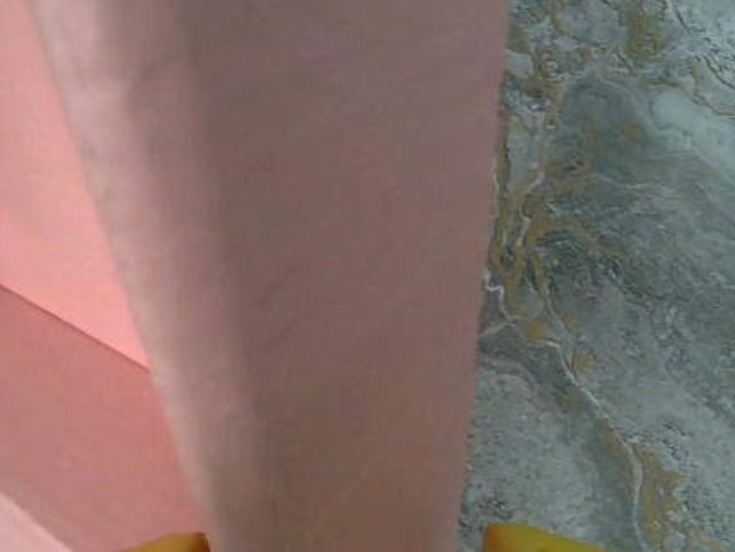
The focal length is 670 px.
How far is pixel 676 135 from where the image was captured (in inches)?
8.18

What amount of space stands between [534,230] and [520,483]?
0.08 metres

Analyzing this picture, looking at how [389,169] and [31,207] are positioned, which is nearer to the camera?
[389,169]

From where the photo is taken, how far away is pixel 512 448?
195 mm

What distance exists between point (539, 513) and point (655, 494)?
32mm

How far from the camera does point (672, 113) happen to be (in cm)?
20.9

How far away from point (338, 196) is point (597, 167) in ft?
0.52

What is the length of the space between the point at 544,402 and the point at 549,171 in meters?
0.07

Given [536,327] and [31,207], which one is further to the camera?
[536,327]

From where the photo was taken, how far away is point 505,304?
205 millimetres

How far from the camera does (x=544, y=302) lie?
0.20 metres

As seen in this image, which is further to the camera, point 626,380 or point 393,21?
point 626,380

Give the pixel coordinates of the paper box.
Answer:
[306,241]

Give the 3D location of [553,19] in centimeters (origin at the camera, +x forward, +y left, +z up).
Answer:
(22.2, -6.0, 8.3)

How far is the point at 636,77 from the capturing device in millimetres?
214

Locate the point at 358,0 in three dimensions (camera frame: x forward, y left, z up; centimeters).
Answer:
(6.3, 0.1, 2.6)

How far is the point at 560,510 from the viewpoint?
189mm

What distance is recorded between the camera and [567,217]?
207mm
